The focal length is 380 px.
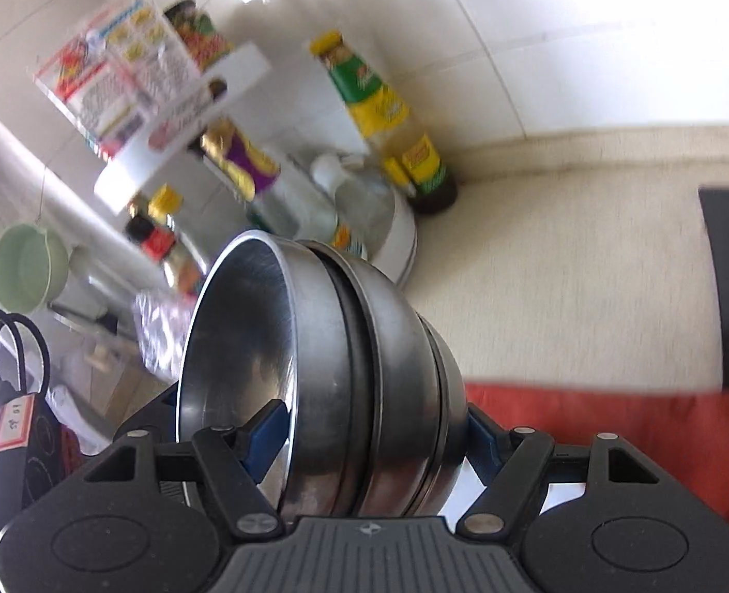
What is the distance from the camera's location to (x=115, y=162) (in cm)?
28.5

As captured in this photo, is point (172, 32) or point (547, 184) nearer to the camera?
point (172, 32)

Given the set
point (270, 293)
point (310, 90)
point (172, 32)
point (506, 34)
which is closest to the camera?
point (270, 293)

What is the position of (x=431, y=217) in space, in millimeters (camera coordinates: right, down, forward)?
(91, -107, 507)

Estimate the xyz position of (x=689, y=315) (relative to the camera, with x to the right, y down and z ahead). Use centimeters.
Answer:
(27.3, 1.1, 23.6)

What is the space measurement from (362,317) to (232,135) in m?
0.273

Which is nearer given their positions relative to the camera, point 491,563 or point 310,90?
point 491,563

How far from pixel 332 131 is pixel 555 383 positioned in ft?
1.533

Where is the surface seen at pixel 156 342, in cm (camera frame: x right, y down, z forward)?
(-24.1, 5.0, 39.6)

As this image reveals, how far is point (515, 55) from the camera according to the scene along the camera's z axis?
0.340 metres

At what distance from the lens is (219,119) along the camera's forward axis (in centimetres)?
29.8

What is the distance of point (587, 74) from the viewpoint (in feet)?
1.036

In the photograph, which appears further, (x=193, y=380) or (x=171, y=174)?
(x=171, y=174)

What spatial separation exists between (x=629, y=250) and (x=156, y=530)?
1.311 feet

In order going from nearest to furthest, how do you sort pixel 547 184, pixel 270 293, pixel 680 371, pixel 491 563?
1. pixel 491 563
2. pixel 270 293
3. pixel 680 371
4. pixel 547 184

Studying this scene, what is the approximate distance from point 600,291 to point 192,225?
0.392m

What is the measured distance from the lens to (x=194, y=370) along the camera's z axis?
0.155m

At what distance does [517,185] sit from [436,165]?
0.353 ft

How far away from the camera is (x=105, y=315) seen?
0.594m

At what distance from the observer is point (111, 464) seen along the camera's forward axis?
66 millimetres

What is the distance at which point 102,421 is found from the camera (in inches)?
23.47

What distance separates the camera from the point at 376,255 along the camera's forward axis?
41.9cm

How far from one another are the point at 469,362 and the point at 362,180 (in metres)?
0.306
